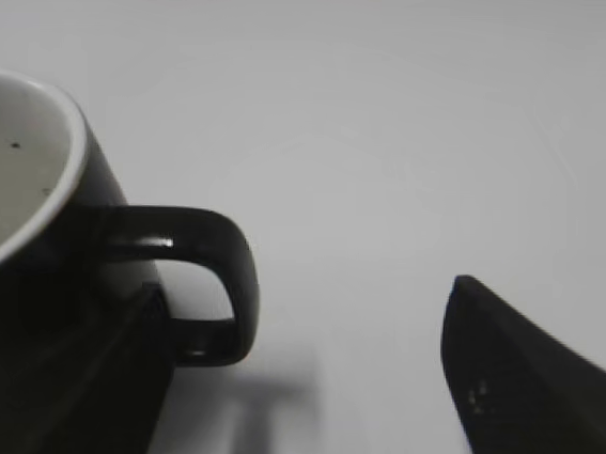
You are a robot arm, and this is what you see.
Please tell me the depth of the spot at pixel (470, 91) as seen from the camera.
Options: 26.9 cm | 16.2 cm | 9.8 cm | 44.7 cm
26.9 cm
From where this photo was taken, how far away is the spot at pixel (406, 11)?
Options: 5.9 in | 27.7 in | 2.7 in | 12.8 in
12.8 in
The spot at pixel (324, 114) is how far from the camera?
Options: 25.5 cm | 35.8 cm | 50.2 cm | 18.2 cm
25.5 cm
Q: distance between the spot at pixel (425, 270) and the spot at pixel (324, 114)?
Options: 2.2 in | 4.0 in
4.0 in
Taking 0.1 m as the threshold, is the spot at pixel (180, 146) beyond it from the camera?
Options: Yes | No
Yes
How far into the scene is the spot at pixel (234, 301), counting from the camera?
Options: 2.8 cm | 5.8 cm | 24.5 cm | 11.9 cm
11.9 cm
